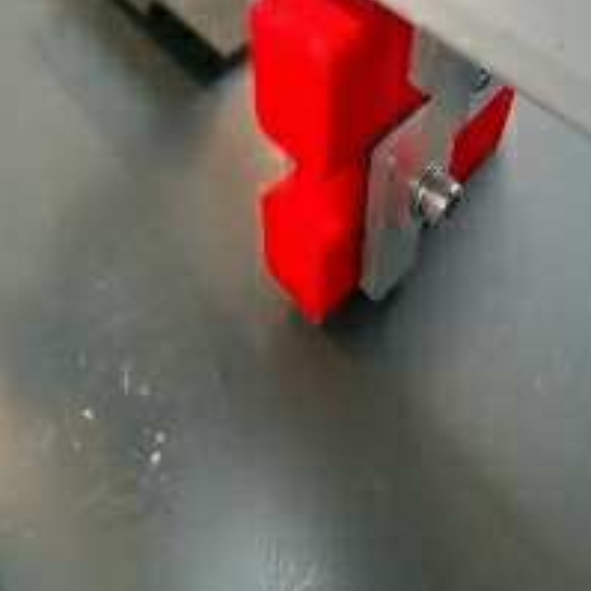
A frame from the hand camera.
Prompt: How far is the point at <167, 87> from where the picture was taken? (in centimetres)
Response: about 21.4 centimetres

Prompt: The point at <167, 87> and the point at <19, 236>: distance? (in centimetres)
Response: about 7.9 centimetres

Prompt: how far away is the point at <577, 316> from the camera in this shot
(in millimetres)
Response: about 143 millimetres

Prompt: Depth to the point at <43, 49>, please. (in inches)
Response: about 9.3 inches

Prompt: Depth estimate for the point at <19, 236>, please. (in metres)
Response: about 0.179 metres

